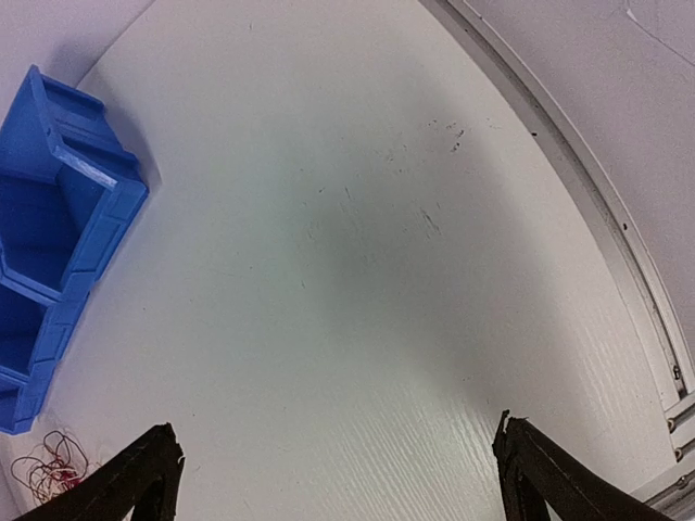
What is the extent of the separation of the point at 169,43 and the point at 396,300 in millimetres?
381

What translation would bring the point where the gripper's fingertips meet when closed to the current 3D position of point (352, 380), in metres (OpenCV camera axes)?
(0.009, 0.032, 0.161)

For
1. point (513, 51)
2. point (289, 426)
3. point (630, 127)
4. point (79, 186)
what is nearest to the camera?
point (630, 127)

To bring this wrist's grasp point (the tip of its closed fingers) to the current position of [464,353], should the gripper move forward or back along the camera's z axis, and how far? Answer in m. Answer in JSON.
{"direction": "forward", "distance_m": 0.137}

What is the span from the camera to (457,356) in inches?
9.10

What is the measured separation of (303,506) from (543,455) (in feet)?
0.854

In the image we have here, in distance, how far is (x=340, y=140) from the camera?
0.884 ft

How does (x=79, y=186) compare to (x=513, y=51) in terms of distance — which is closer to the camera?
(x=513, y=51)

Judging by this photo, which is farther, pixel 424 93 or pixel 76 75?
pixel 76 75

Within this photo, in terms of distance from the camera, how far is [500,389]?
220 mm

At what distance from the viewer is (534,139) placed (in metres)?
0.221

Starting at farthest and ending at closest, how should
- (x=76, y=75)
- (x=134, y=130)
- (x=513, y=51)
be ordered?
(x=76, y=75)
(x=134, y=130)
(x=513, y=51)

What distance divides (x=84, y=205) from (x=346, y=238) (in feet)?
1.129

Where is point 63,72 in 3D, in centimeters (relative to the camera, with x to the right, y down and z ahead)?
(-41.1, -28.1, 39.9)

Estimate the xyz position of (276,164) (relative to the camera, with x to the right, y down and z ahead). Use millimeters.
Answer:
(-51, -77, 288)

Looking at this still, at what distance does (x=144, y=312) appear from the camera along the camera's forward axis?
33.1cm

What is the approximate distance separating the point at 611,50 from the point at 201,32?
0.392 m

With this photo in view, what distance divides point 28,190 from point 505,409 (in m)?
0.563

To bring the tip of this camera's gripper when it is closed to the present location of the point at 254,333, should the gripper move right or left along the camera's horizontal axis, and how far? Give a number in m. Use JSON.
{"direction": "left", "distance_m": 0.066}

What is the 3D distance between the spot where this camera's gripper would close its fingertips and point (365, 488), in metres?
0.195

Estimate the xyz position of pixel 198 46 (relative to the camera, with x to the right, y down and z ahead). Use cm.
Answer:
(-15.2, -23.1, 33.5)

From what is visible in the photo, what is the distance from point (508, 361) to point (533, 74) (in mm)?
200

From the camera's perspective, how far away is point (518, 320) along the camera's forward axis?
0.219 meters

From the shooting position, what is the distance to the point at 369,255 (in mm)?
257

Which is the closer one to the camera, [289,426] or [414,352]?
[414,352]

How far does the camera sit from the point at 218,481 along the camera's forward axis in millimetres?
292

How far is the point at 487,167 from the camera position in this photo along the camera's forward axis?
0.761 ft
